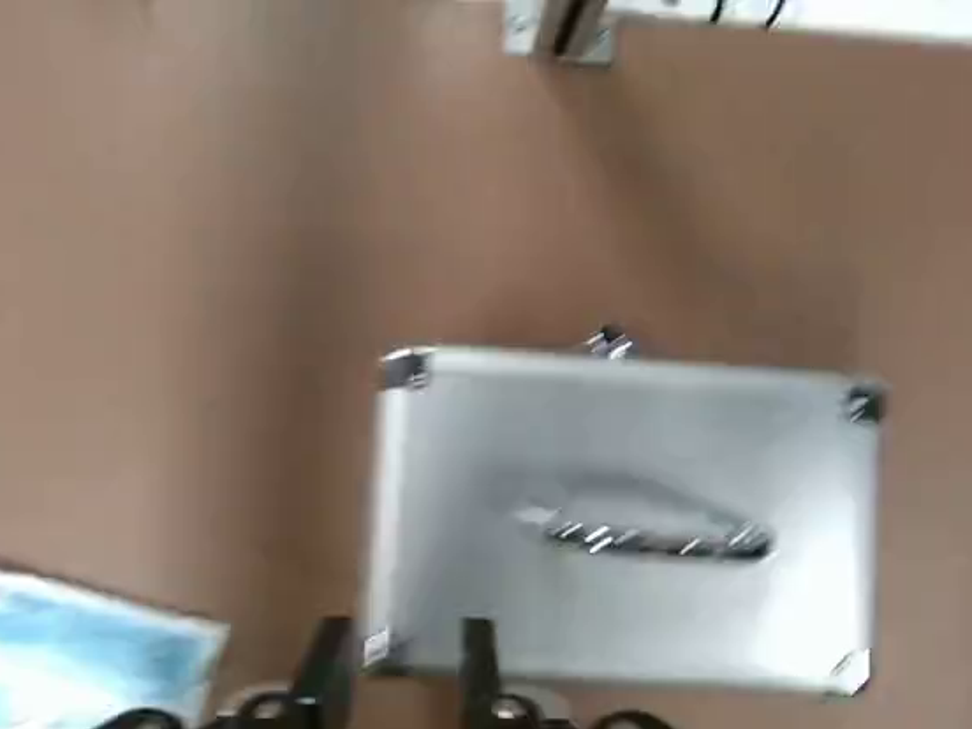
- Where does the kit at (x=627, y=511) sit laterally compared with the fingertips in centimeters? Tell me briefly.
- Approximately 9.9 centimeters to the right.
- Along the gripper's pointing direction, how far is the fingertip plane from the kit at (x=627, y=511) in centimeters? Tell me briefly.
- 19.9 centimeters or so.
